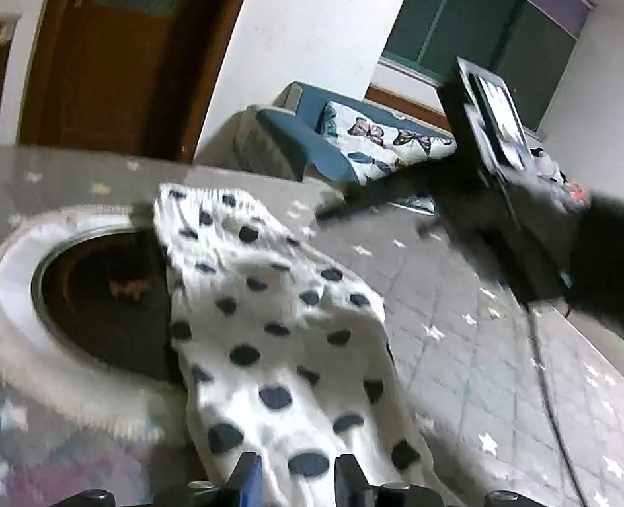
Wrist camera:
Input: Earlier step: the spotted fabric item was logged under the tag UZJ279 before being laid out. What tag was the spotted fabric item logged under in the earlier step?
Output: The spotted fabric item was logged under the tag UZJ279.
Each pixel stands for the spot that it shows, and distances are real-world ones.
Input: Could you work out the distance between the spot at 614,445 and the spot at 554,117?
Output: 155.9 inches
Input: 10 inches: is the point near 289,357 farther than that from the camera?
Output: yep
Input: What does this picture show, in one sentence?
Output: A white fabric item with black spots lies on a grey star-patterned surface in a living room, with a dark gripper-like device held over the surface from the right.
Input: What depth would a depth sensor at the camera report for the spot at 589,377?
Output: 20.9 inches
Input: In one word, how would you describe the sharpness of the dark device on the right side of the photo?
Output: Blurry
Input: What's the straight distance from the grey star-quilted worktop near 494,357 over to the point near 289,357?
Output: 10.3 inches
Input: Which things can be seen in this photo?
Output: A spotted cloth item, a star-patterned grey surface, a dark round inset with a pale rim, a blue sofa with a butterfly cushion, a brown door, a window and a dark gripper-like device with a cable.
